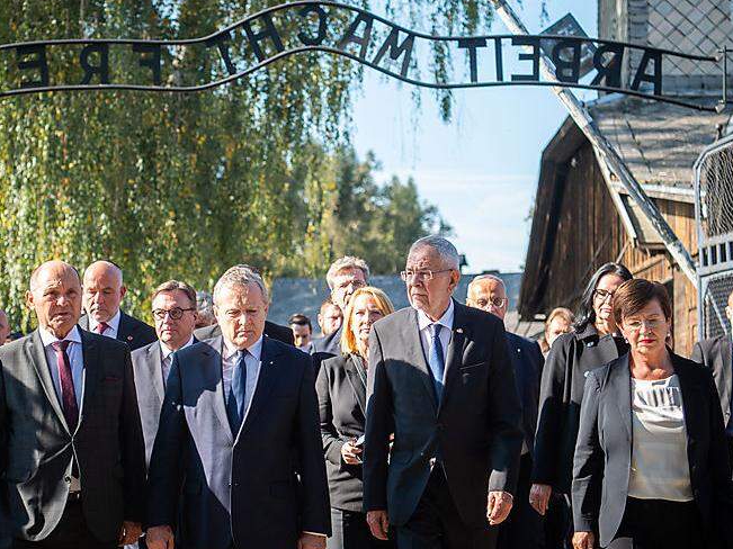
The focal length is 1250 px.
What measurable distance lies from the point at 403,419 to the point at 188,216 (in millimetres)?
9494

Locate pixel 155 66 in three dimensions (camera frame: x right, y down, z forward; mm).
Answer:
(-1912, -1887, 11302)

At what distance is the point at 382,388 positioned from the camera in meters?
6.68

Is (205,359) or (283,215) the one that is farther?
(283,215)

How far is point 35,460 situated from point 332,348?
333 centimetres

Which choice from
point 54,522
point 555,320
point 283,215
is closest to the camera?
point 54,522

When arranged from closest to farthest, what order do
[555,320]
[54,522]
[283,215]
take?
[54,522], [555,320], [283,215]

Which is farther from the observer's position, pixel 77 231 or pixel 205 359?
pixel 77 231

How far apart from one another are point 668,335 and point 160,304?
3110 millimetres

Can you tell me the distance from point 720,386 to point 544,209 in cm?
1939

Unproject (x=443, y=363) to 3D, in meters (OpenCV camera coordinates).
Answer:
(0.40, 0.47, 6.65)

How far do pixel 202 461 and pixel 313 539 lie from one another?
67 cm

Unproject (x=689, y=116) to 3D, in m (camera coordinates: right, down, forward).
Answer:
(5.37, -2.63, 20.99)

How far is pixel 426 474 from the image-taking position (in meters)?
6.44

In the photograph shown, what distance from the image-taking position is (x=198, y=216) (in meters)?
15.9

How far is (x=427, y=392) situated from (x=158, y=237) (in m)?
9.43

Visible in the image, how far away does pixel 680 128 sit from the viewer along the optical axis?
20.1m

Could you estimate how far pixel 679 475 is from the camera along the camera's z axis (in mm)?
6246

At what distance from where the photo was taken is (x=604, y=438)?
254 inches

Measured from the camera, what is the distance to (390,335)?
675cm

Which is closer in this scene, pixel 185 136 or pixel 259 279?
pixel 259 279

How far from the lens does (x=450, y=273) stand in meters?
6.65

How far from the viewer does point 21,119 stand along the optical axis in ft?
47.4
